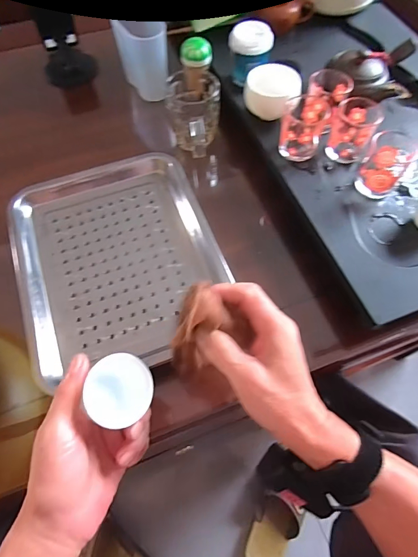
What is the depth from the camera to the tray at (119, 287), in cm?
46.0
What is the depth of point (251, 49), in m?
0.514
